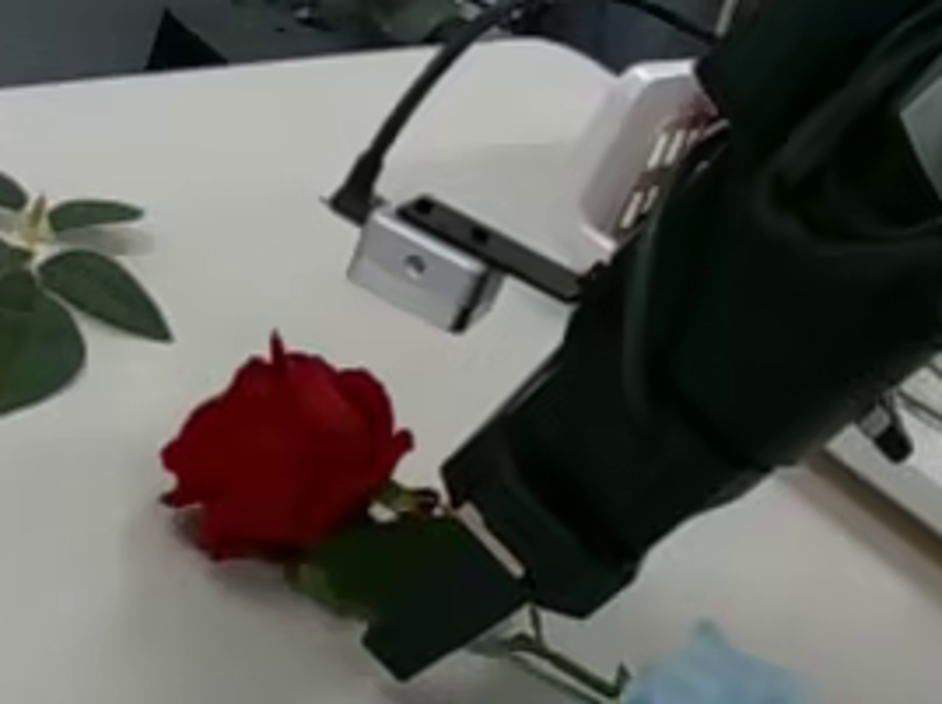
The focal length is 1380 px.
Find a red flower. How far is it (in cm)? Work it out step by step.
Pixel: (285, 453)
Edges: (197, 536), (369, 375)
Apparent span = √((369 − 197)² + (536 − 375)²) = 236 px
Physical span ≈ 7.9 cm
Distance from the camera = focal length × physical span / apparent span = 1380 × 7.9 / 236 = 46.2 cm
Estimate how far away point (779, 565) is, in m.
0.643
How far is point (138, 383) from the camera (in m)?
0.527
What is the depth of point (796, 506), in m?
0.697
